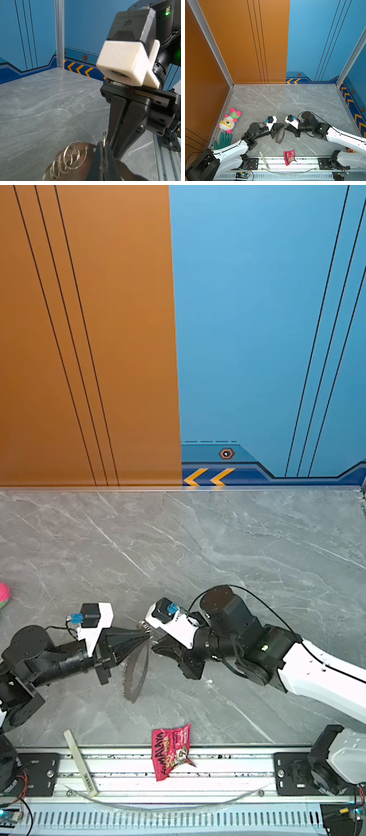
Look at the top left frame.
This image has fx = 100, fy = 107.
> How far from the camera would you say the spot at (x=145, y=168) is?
That's 25.9 centimetres.
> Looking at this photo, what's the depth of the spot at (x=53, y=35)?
The depth is 77.7 centimetres.
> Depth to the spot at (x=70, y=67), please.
Somewhere near 88.9 centimetres.
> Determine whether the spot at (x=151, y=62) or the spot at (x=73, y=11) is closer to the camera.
Looks like the spot at (x=151, y=62).
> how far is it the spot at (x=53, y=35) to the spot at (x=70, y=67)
The distance is about 24.3 centimetres.
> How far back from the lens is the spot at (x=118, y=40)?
About 6.8 centimetres.
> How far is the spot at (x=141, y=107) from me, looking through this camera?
11.1 centimetres, roughly.
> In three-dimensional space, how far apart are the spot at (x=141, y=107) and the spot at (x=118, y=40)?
Somewhere around 7.8 centimetres.
